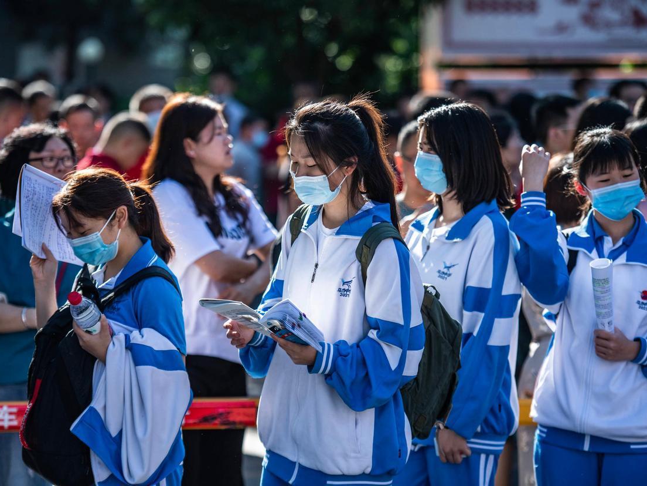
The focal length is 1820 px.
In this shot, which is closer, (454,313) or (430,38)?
(454,313)

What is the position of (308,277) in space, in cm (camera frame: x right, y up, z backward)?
(-5, -12, -630)

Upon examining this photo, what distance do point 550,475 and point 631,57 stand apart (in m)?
18.6

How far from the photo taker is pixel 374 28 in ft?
90.9

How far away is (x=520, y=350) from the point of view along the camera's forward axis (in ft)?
36.3

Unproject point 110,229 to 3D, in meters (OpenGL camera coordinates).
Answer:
(-0.77, 0.05, -6.58)

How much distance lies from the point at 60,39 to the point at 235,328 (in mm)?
52838

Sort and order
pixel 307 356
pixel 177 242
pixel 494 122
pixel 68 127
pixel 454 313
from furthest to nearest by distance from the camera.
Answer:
pixel 68 127, pixel 494 122, pixel 177 242, pixel 454 313, pixel 307 356

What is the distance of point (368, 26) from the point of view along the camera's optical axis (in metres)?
25.3

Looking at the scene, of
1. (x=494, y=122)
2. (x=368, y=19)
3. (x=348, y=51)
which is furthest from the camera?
(x=348, y=51)

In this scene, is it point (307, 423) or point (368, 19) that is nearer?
point (307, 423)

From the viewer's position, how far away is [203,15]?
87.3 feet

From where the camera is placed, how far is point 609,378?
287 inches

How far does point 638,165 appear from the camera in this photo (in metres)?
7.62

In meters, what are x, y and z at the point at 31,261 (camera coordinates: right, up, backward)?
(-1.16, -0.07, -7.21)

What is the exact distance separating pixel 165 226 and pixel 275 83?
24.2 metres

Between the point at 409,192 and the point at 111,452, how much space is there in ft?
13.5

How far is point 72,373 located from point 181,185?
3086 millimetres

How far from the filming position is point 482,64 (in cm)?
2628

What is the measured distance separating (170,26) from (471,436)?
22708 millimetres

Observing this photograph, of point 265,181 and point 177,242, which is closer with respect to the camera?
point 177,242

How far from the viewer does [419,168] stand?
757 centimetres

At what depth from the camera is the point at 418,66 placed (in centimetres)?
3310
